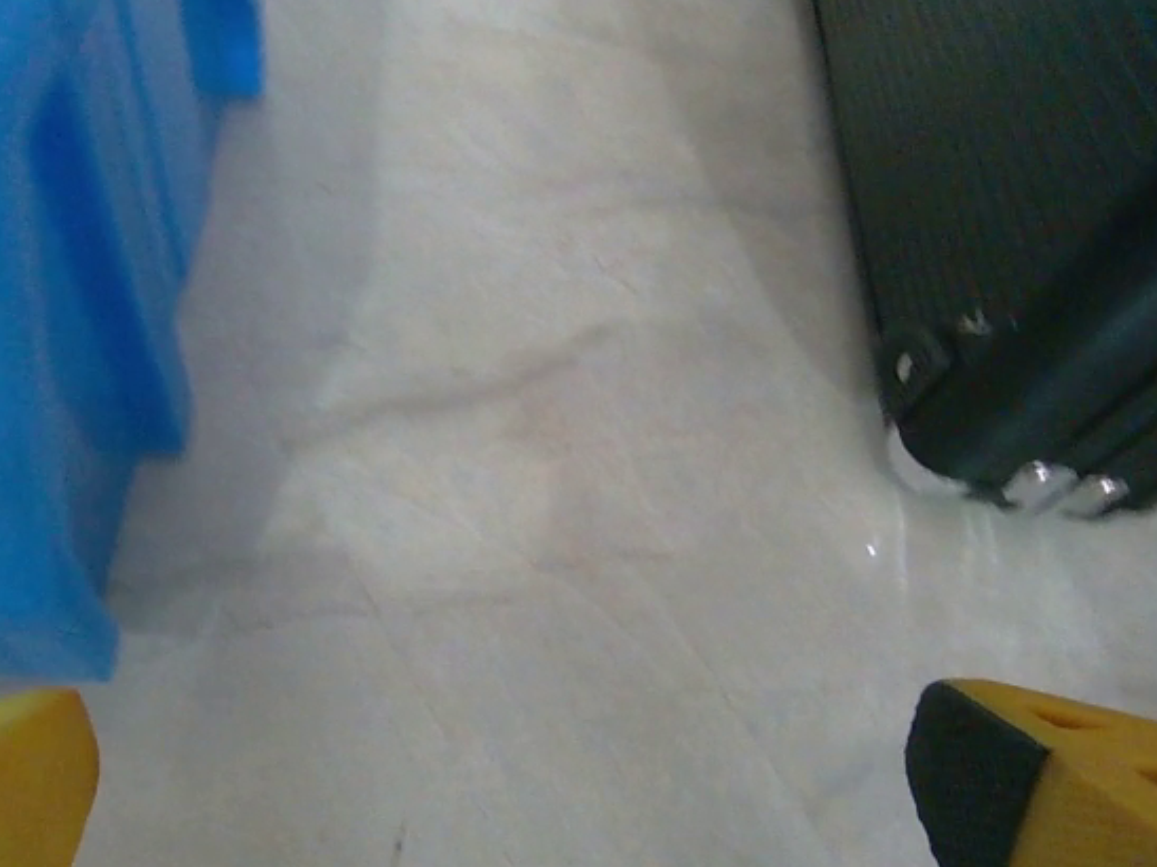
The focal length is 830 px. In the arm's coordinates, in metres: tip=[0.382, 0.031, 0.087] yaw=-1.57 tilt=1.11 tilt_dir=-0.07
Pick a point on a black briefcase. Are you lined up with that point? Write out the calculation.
Black briefcase: pixel (1010, 186)
Where the gripper would land, going straight down: (447, 850)
Gap right in the image ≈ 0.110 m
Gap up in the image ≈ 0.117 m
Image right, in the arm's axes = (cos(yaw), sin(yaw)) = (cos(-1.57), sin(-1.57)) = (0.001, -1.000)
Image up, in the arm's axes = (-sin(yaw), cos(yaw)) = (1.000, 0.001)
Move = gap right * image right + gap up * image up = 0.110 * (0.001, -1.000) + 0.117 * (1.000, 0.001) = (0.117, -0.110) m
New position = tip + move = (0.382, 0.031) + (0.117, -0.110) = (0.499, -0.079) m
Length of the move = sqrt(0.117^2 + (-0.110)^2) = 0.161 m
Lined up (within 0.02 m)? 0.161 >= 0.02, so no
